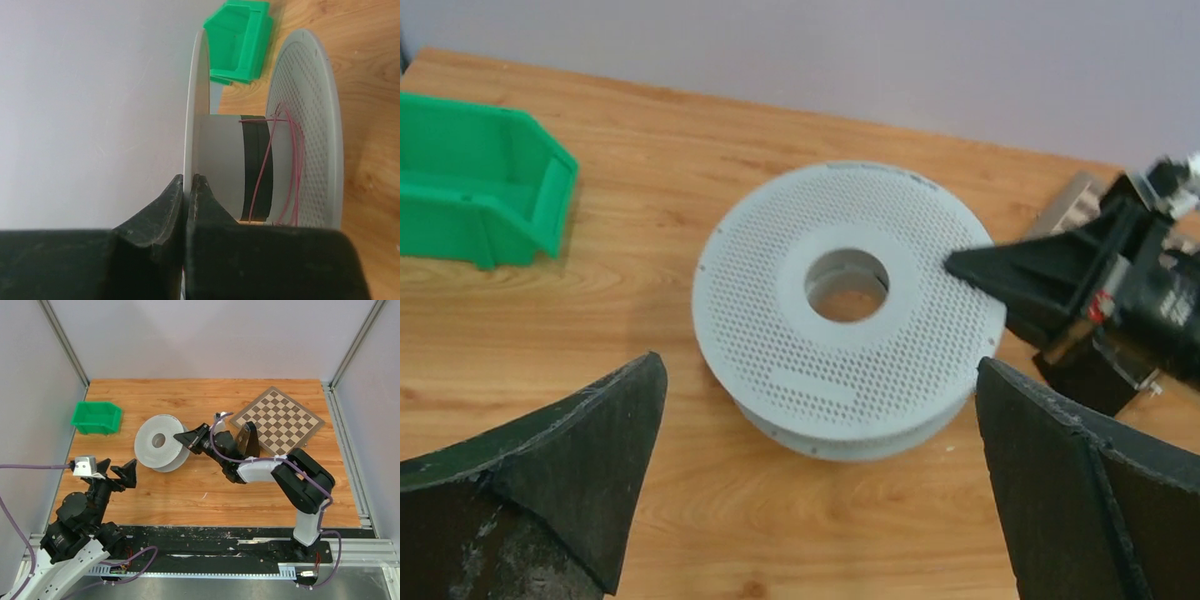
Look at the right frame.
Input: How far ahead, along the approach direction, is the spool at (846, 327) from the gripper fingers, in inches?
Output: Still 4.5 in.
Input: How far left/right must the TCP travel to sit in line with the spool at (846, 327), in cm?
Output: 1.4 cm right to line up with the spool at (846, 327).
